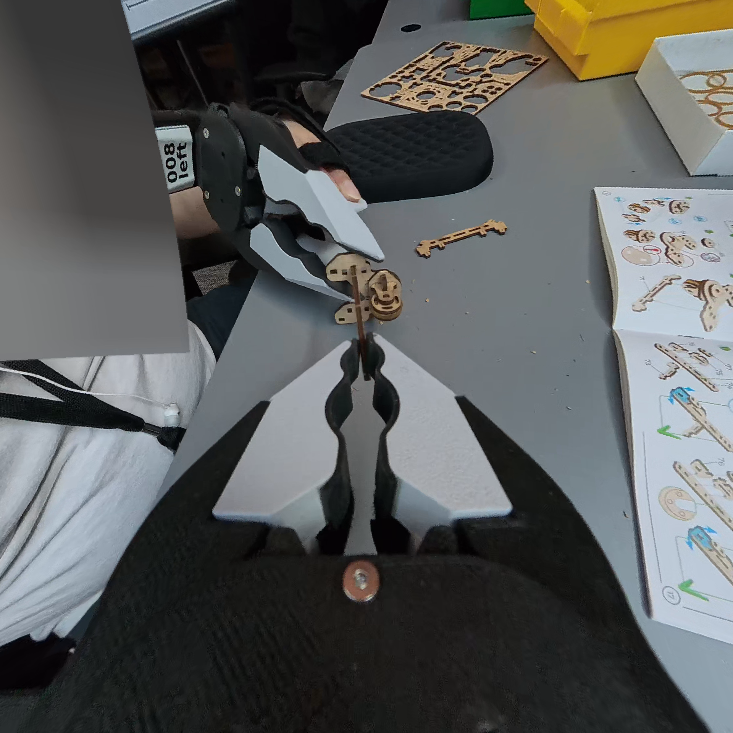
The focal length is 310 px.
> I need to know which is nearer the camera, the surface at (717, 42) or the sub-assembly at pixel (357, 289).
sub-assembly at pixel (357, 289)
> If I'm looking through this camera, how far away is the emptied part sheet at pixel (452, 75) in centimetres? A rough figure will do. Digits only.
41
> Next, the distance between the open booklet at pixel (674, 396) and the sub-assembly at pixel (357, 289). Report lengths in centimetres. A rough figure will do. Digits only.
18
